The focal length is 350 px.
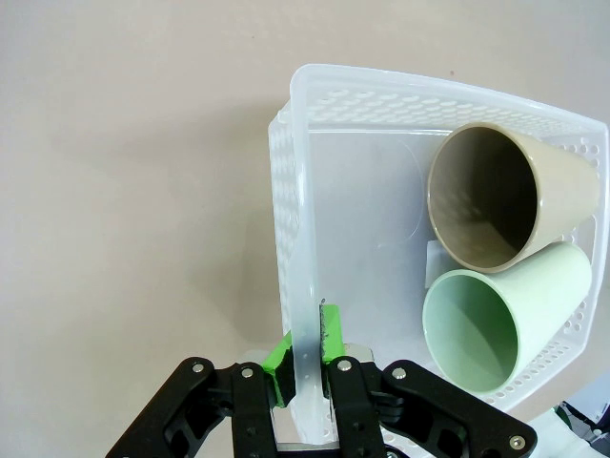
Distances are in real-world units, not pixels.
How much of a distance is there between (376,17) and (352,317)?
0.230 meters

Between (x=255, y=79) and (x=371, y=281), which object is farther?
(x=371, y=281)

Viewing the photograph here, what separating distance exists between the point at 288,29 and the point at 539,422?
744 millimetres

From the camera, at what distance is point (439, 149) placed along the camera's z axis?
0.210 metres

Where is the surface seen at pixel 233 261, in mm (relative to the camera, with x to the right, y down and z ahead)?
(-50, 19, 236)

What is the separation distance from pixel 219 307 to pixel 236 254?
42 mm

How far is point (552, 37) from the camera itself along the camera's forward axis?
9.90 inches

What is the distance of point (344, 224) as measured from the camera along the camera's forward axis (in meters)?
0.246

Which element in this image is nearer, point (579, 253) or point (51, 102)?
point (51, 102)

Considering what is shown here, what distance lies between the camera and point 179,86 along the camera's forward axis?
0.205 m

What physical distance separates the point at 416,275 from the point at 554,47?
11.23 inches

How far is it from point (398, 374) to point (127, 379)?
23.2 centimetres

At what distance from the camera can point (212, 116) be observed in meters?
0.214

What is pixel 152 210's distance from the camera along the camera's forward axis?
0.716ft

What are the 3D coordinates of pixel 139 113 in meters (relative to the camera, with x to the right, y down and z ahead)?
(-0.110, -0.081, 0.204)

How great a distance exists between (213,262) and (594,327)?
1.622 ft

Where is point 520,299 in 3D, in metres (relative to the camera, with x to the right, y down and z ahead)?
(0.125, 0.038, 0.171)

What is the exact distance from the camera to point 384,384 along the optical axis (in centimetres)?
10.3

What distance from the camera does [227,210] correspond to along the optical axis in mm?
228

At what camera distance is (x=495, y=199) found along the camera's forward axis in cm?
24.4

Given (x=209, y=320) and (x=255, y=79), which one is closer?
(x=255, y=79)
